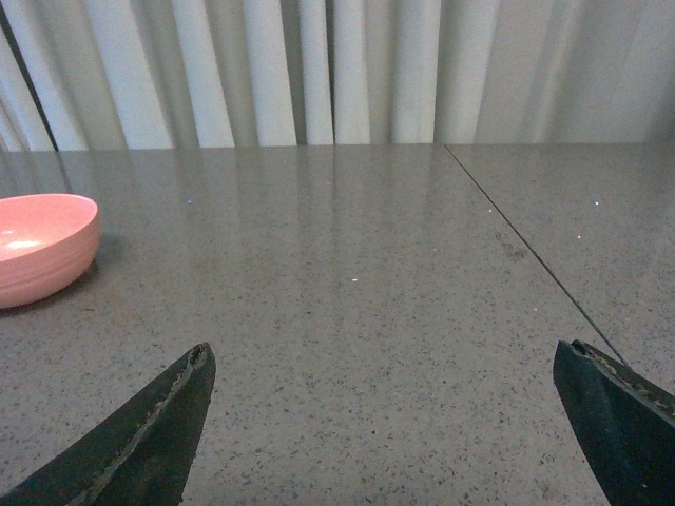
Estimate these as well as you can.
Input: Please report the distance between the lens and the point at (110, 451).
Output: about 6.5 cm
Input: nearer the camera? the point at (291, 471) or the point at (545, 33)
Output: the point at (291, 471)
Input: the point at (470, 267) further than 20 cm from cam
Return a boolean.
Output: true
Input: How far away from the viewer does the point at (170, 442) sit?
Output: about 7.8 cm
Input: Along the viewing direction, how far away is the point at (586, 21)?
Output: about 65.2 cm
